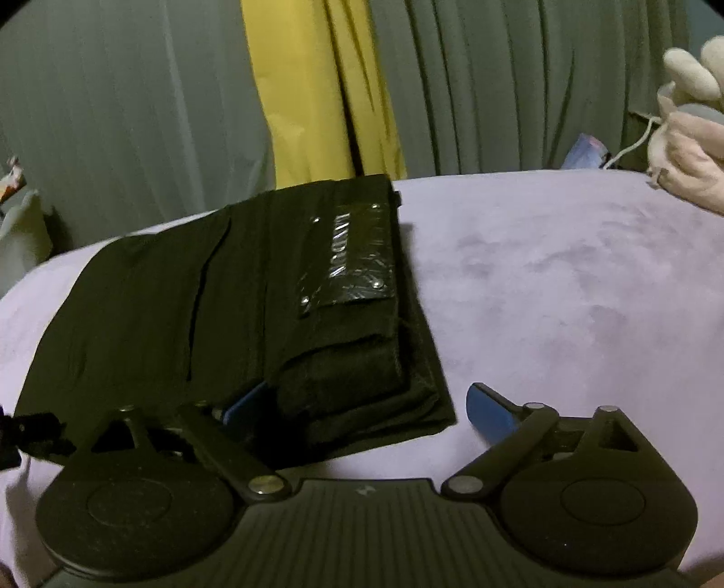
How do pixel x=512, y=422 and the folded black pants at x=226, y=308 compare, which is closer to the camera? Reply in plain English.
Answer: In the depth comparison of pixel x=512, y=422 and the folded black pants at x=226, y=308, the closer one is pixel x=512, y=422.
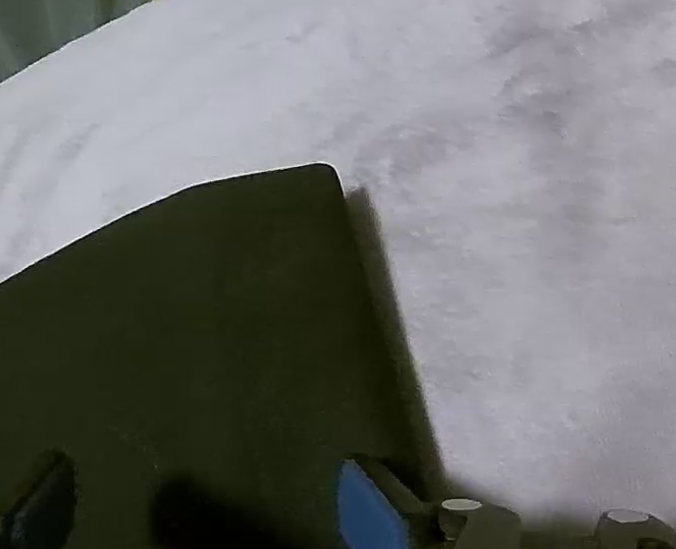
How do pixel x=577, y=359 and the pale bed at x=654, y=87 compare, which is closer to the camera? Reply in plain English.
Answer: In the depth comparison of pixel x=577, y=359 and the pale bed at x=654, y=87, the closer one is pixel x=577, y=359.
